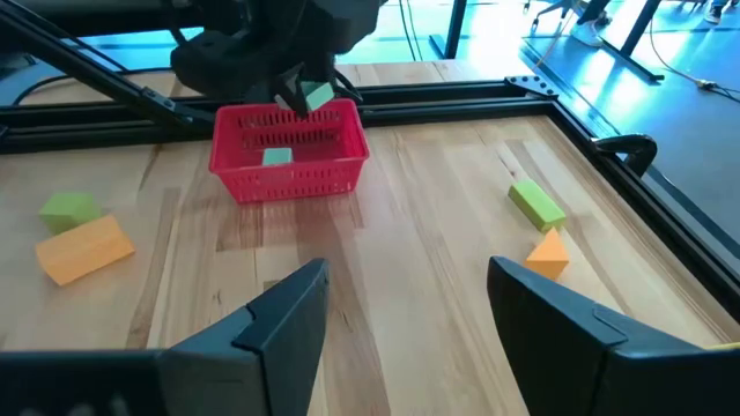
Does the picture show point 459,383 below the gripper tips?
Yes.
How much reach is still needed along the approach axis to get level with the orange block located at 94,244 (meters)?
That'd be 0.19 m.
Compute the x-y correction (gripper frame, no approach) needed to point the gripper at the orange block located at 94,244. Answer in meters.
To line the gripper up with the orange block located at 94,244 in its own frame, it should move 0.26 m to the left and 0.09 m down.
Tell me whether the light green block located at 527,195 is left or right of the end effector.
The answer is right.
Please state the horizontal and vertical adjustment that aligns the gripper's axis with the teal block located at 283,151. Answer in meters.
Aligning the claw with the teal block located at 283,151 in gripper coordinates takes 0.11 m to the left and 0.03 m down.
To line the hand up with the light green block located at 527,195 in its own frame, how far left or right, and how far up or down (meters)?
In the tool frame, pointing the fingers straight at the light green block located at 527,195 calls for a shift of 0.15 m to the right and 0.08 m down.
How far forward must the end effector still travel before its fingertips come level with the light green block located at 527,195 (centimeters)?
30 cm more.
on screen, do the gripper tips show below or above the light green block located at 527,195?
The gripper tips appear below the light green block located at 527,195 in the camera image.
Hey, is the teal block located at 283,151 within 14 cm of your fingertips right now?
No
